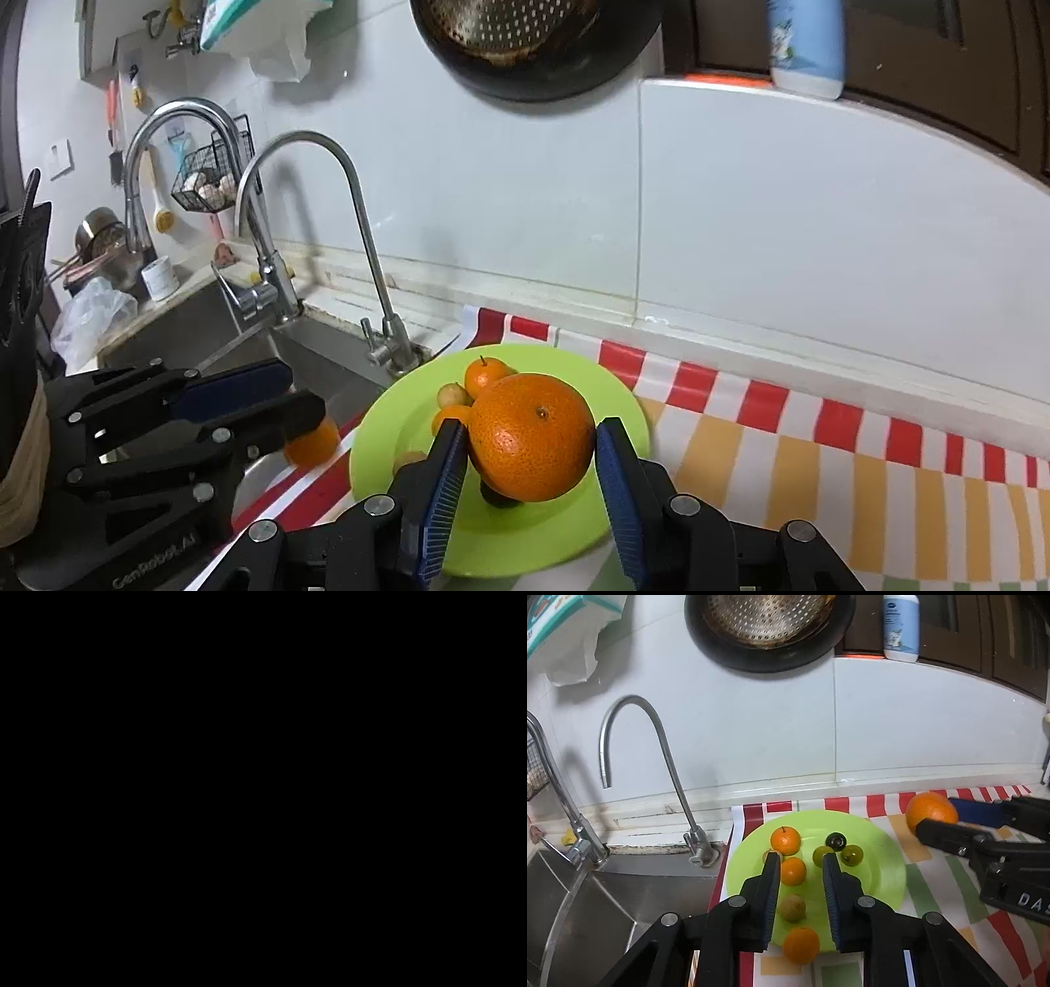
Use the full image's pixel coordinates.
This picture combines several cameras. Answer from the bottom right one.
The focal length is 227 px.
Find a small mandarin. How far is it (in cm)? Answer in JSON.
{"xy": [793, 871], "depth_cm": 24.8}
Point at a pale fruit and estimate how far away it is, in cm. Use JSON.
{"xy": [793, 907], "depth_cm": 20.9}
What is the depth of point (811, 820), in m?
0.343
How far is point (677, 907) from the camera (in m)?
0.254
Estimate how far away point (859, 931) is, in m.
0.065
